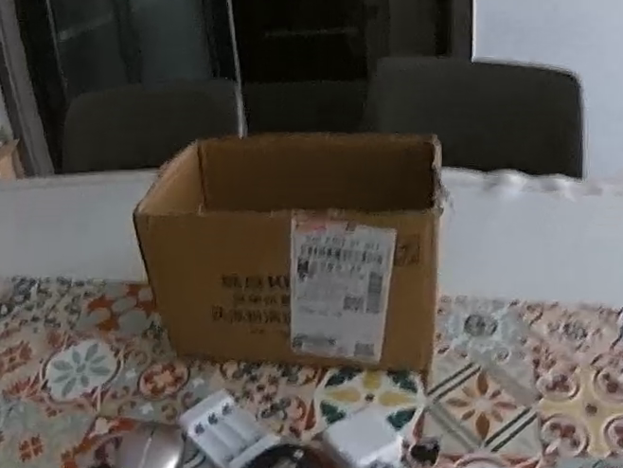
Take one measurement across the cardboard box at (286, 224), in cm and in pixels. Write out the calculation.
True size: about 21.1 cm
Edges: (282, 361), (289, 134)
Size in pixels = sqrt((289 - 282)^2 + (361 - 134)^2) = 227 px
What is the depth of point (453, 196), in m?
0.746
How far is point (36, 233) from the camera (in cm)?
74.6
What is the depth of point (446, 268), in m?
0.616
